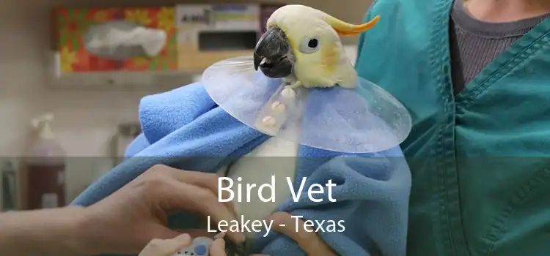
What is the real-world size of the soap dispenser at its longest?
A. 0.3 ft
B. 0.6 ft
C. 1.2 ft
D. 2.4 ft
B. 0.6 ft
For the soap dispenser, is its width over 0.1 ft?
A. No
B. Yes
B. Yes
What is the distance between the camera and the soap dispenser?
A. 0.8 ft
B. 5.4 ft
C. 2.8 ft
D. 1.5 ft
B. 5.4 ft
